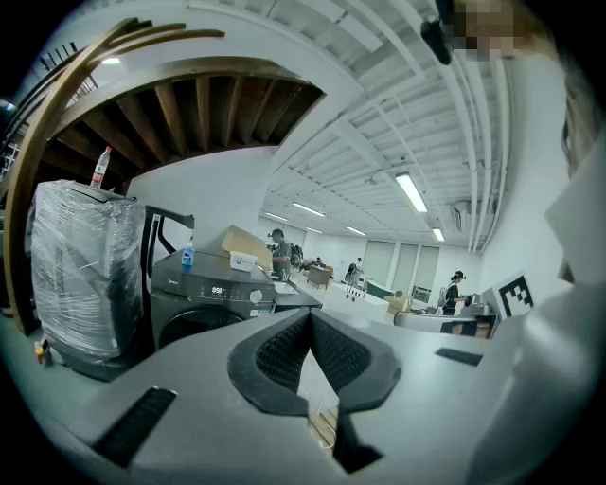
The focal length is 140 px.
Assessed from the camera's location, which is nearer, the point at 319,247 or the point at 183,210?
the point at 183,210

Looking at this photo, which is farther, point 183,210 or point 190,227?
point 183,210

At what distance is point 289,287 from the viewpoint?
1.775 metres

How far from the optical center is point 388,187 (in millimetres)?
2424

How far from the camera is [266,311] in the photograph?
2.300 ft

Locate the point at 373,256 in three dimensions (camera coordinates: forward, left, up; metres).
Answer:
(5.451, -2.728, -0.621)

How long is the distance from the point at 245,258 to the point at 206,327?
42.3 centimetres

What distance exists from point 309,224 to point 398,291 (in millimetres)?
4335

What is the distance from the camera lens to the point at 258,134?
5.277 ft

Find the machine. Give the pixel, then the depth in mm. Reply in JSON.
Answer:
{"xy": [204, 308], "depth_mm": 526}

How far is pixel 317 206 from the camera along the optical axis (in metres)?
4.720

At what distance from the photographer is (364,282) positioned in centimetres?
531.9

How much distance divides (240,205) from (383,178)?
7.444 ft

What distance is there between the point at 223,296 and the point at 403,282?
19.996 feet

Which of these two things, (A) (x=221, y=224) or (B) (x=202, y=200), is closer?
(B) (x=202, y=200)

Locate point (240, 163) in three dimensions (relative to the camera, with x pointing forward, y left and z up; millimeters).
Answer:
(1784, 924, 1103)

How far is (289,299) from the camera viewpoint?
1330mm

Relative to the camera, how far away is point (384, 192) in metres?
2.682
